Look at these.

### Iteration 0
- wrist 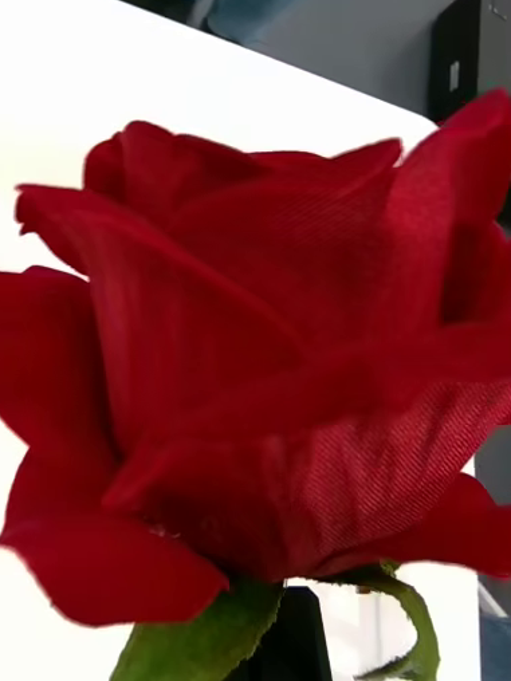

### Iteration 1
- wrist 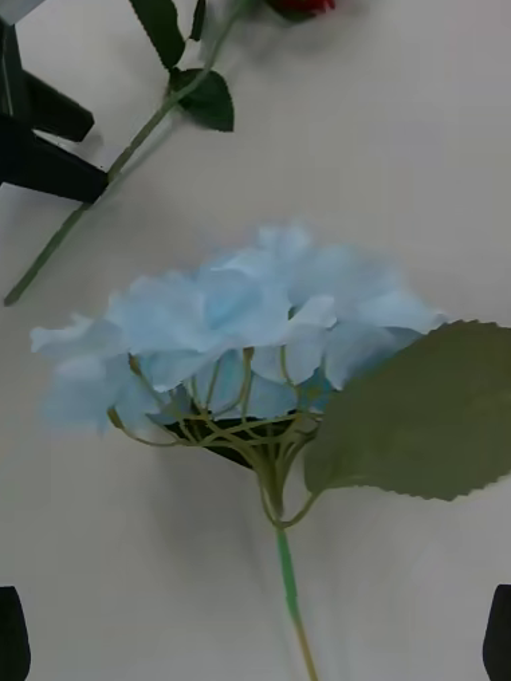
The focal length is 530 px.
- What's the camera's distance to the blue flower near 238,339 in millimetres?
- Its depth is about 163 millimetres.
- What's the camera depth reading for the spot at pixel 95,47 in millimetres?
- Approximately 373 millimetres.
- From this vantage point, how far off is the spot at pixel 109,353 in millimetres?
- Its depth is about 169 millimetres.
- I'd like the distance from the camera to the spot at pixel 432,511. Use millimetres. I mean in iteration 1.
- About 230 millimetres from the camera.
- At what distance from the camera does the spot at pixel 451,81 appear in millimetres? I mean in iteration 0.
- Roughly 1505 millimetres.
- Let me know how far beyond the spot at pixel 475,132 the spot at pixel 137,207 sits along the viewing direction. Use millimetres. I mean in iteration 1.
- My estimate is 60 millimetres.
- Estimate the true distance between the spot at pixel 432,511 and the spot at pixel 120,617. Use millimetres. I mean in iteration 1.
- approx 164 millimetres
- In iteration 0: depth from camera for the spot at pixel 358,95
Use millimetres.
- Roughly 397 millimetres from the viewpoint.
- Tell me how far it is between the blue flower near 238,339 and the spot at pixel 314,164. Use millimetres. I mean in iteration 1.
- My estimate is 164 millimetres.
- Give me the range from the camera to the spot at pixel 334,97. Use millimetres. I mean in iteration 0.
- Somewhere near 385 millimetres.
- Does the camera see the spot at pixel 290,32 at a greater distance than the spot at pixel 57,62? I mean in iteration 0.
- Yes.
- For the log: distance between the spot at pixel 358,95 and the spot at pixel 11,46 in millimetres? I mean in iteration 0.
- The distance is about 241 millimetres.
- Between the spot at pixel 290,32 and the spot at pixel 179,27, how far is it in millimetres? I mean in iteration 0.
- I get 1248 millimetres.
